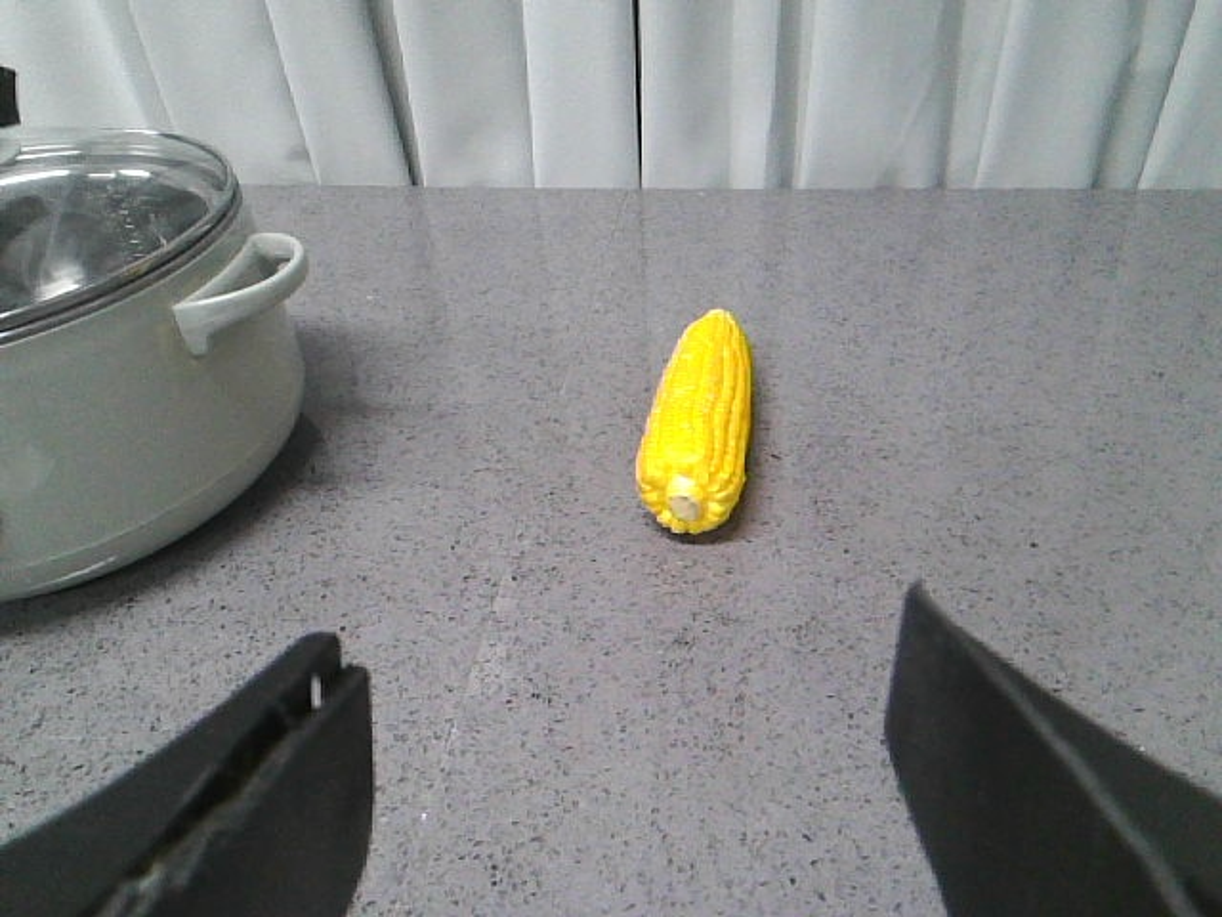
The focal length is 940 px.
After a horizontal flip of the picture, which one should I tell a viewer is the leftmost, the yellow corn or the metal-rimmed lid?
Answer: the yellow corn
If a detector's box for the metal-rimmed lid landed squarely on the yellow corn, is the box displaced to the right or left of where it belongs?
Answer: right
